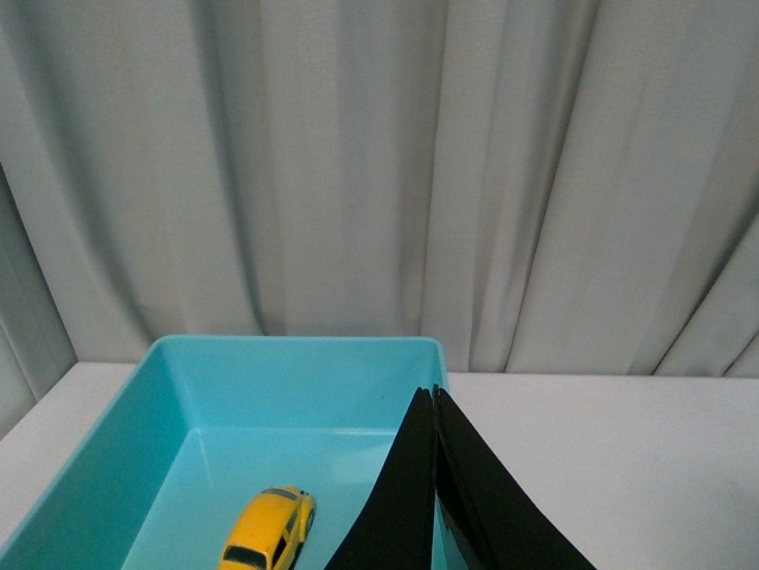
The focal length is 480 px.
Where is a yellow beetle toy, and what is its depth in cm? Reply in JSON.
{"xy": [267, 530], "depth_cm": 30.5}
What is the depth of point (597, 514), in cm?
37.9
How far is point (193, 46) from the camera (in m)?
0.338
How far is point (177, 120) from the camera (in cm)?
36.7
